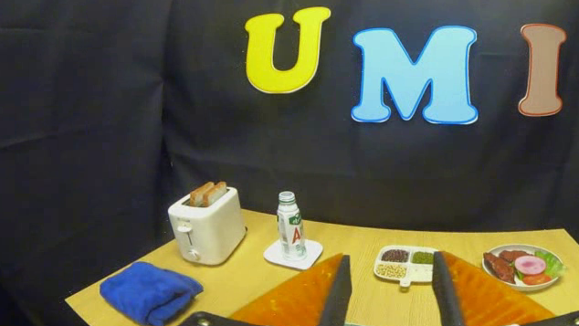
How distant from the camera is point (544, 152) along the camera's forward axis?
615mm

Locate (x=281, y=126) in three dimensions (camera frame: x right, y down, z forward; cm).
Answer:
(-2.8, -13.7, 99.5)

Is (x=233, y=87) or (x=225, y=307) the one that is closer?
(x=225, y=307)

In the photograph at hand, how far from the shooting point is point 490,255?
1.823 feet

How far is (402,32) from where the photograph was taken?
749 mm

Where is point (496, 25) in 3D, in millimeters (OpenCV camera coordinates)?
(555, -455, 609)

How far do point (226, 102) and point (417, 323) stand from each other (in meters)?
0.994

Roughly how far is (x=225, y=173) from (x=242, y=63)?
0.476 metres

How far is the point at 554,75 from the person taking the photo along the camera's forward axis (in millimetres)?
553

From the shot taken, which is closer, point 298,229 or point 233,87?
point 298,229

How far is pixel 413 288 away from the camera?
559mm

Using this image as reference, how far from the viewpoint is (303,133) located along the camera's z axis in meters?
0.959

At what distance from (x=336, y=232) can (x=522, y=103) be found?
706 mm

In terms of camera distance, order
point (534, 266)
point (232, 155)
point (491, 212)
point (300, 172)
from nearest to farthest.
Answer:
point (534, 266)
point (491, 212)
point (300, 172)
point (232, 155)

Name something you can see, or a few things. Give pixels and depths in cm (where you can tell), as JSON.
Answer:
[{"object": "orange mat", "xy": [293, 297], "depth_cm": 11.0}, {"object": "blue cloth", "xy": [150, 291]}, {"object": "wooden table", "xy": [398, 310], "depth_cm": 49.3}, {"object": "white toaster", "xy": [205, 226], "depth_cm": 68.8}, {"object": "bottle", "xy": [290, 224], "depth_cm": 71.0}]

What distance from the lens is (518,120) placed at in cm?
63.9

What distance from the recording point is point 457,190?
759mm

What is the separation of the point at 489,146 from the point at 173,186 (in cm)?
132.0
